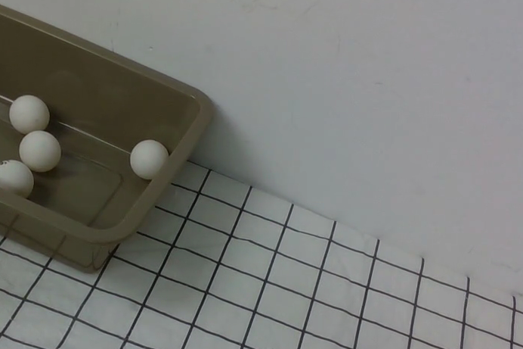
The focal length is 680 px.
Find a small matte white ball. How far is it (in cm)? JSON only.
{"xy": [41, 151], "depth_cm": 66.3}
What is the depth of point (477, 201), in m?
0.639
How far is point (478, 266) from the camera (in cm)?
68.9
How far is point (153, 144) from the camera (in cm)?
69.6
